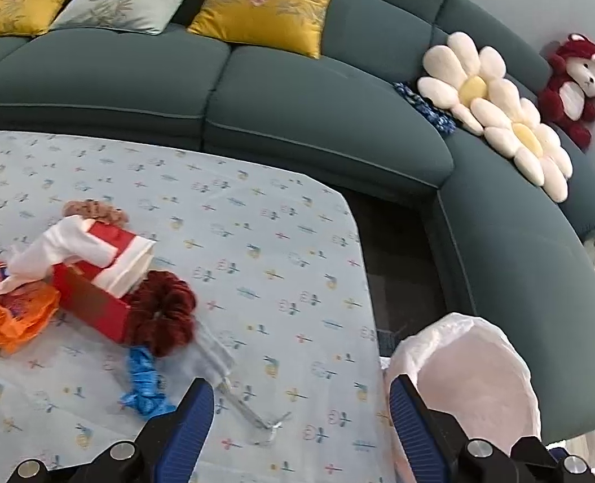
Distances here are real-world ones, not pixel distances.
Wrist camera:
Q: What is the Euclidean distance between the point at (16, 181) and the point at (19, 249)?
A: Best guess: 12.9 centimetres.
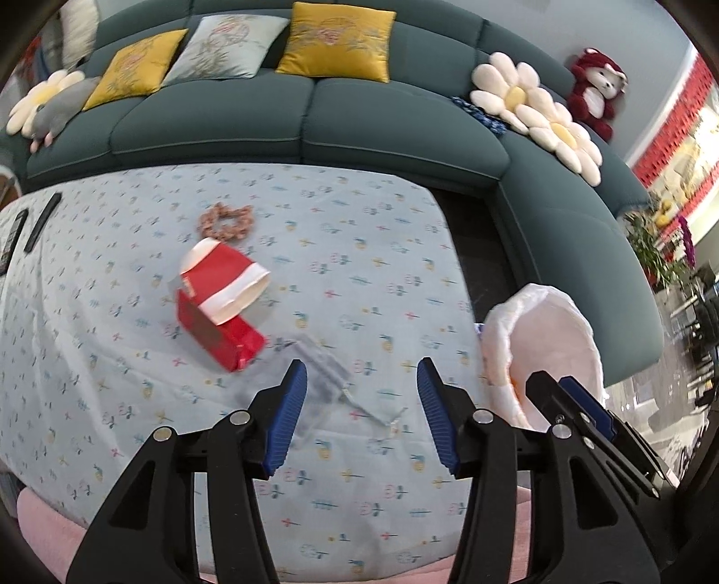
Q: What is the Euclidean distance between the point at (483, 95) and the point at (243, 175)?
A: Best guess: 120.3 centimetres.
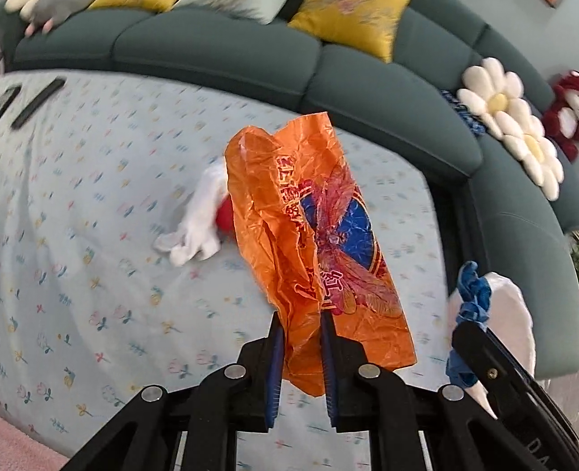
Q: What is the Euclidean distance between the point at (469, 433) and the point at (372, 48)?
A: Best guess: 123.2 centimetres.
